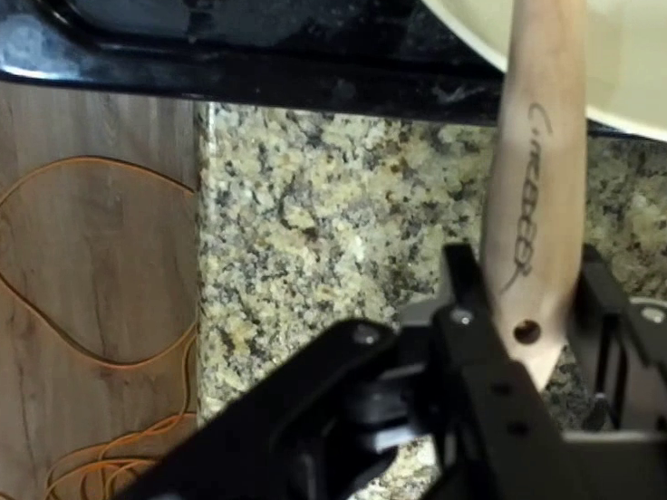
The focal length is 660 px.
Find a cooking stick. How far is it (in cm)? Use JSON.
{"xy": [534, 206], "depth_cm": 14.8}
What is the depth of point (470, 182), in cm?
32.9
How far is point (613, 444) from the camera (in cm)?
9.6
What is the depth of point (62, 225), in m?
1.261
